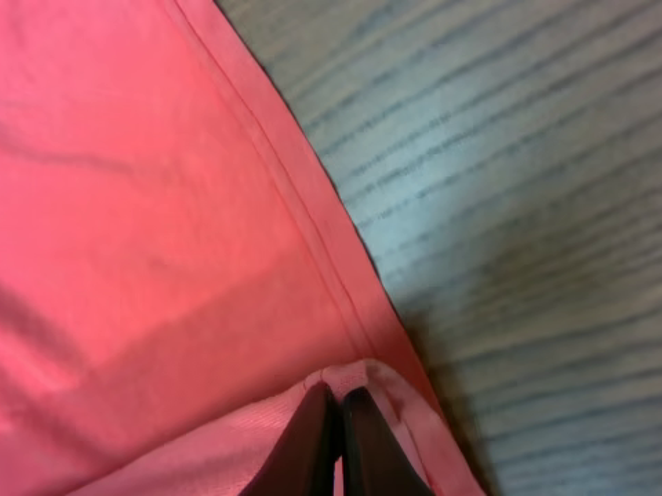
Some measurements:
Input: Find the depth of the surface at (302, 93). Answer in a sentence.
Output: From the lens, the surface at (302, 93) is about 15.8cm away.
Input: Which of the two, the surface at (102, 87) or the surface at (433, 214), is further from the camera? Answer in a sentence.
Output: For the surface at (102, 87) versus the surface at (433, 214), the deeper object is the surface at (102, 87).
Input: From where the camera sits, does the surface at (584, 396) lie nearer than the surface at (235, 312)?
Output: yes
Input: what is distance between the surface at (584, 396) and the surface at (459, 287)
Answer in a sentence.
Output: The distance of the surface at (584, 396) from the surface at (459, 287) is about 5.1cm.
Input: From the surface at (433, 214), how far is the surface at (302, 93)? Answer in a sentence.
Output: The 3D distance between the surface at (433, 214) and the surface at (302, 93) comes to 6.3cm.
